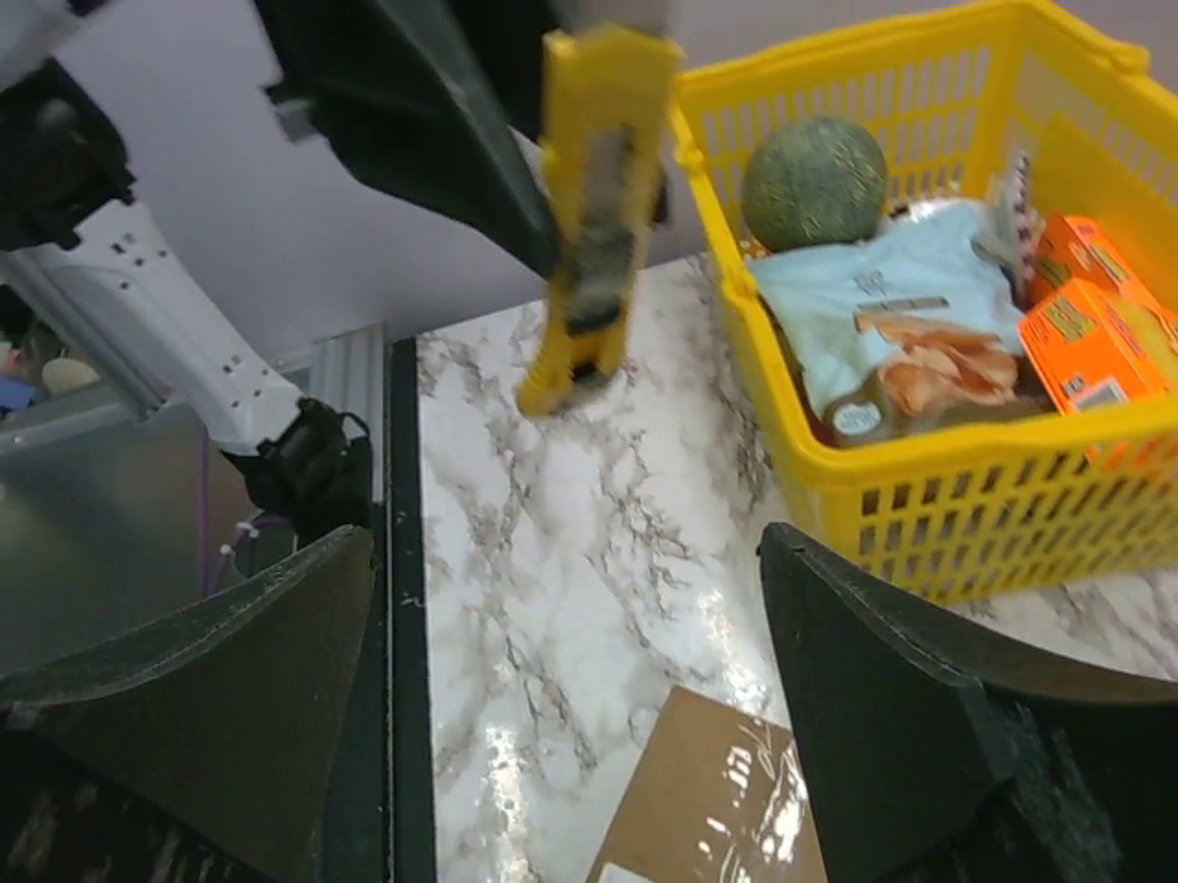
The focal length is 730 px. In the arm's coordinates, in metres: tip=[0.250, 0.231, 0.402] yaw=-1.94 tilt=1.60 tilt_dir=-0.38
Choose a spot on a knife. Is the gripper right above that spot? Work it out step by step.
Knife: pixel (593, 205)
Where the gripper would land: (684, 860)
Offset right in the image ≈ 0.015 m (as if seen from straight overhead; perspective puts the point's pixel left of the landing spot)
Offset up in the image ≈ 0.044 m
Image right, in the arm's axes = (cos(yaw), sin(yaw)) = (cos(-1.94), sin(-1.94)) = (-0.361, -0.933)
Image up, in the arm's axes = (-sin(yaw), cos(yaw)) = (0.933, -0.361)
Move = offset right × image right + offset up × image up = 0.015 × (-0.361, -0.933) + 0.044 × (0.933, -0.361) = (0.036, -0.030) m
Target = tip + move = (0.250, 0.231) + (0.036, -0.030) = (0.286, 0.201) m
Distance to move = √(0.036² + (-0.030)²) = 0.047 m
Lined up (within 0.02 m)? 0.047 ≥ 0.02, so no
